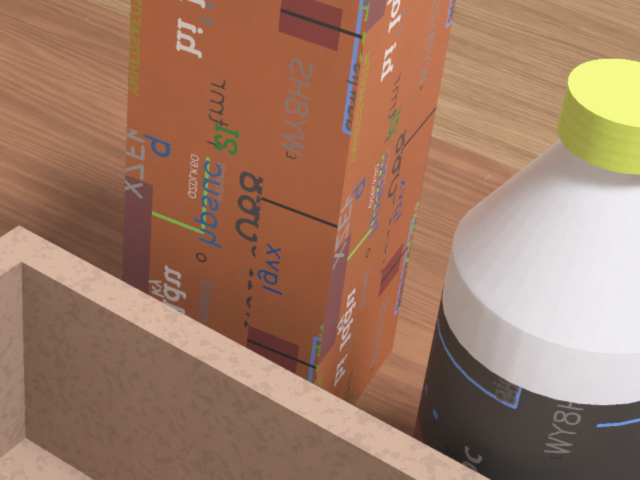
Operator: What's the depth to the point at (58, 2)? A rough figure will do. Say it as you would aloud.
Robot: Six hundred ninety-three millimetres.
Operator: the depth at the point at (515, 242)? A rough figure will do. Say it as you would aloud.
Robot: Three hundred fifty-nine millimetres.
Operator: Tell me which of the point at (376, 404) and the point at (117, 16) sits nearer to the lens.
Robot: The point at (376, 404).
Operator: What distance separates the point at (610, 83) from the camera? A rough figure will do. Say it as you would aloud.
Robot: Three hundred forty-nine millimetres.
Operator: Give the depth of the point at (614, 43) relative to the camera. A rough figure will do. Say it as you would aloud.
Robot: Two thousand three hundred twenty-four millimetres.
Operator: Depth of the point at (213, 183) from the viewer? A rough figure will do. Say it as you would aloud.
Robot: Four hundred eighteen millimetres.
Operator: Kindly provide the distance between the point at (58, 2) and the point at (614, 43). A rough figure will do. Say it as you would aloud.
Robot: One thousand seven hundred forty-four millimetres.
